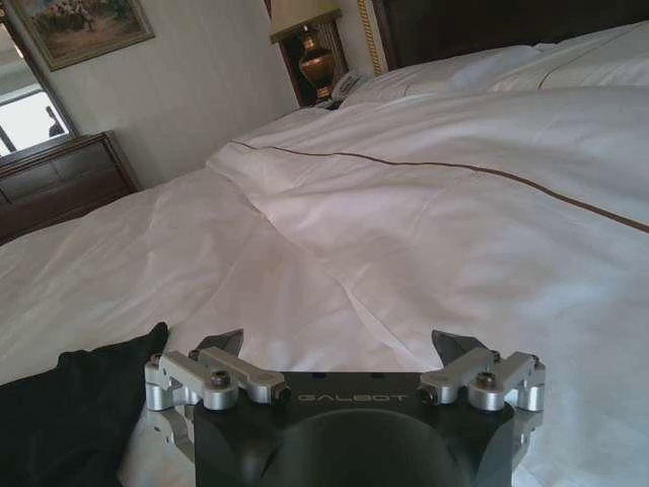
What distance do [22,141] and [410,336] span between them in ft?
11.927

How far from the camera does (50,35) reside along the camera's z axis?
2839 millimetres

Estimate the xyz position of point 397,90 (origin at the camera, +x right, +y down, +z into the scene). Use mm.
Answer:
(266, -544, 1376)

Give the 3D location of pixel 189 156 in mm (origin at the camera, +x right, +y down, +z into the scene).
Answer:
(-1141, -787, 3447)

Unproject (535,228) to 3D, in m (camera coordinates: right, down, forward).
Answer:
(0.163, -0.014, 0.299)

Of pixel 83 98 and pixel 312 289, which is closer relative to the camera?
pixel 312 289

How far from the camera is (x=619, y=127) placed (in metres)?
0.363

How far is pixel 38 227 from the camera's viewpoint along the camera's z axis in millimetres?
2741

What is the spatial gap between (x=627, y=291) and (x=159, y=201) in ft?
3.906

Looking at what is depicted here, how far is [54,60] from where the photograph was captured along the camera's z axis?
9.481ft

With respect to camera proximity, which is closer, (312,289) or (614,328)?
(614,328)

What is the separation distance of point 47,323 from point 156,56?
10.229ft

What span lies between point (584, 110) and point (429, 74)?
1066 mm

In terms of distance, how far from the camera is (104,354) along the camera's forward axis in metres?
0.499

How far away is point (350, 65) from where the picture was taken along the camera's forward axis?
2473 mm

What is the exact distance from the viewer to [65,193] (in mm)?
2752

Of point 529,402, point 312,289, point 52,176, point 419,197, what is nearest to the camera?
point 529,402

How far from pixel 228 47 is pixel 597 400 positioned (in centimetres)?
368.1

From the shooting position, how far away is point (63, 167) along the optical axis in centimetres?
270.6

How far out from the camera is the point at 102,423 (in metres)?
0.393

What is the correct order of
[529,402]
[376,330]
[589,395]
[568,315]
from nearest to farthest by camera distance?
[529,402]
[589,395]
[568,315]
[376,330]

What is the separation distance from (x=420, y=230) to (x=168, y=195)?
97.1cm

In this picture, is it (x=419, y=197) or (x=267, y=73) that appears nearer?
(x=419, y=197)
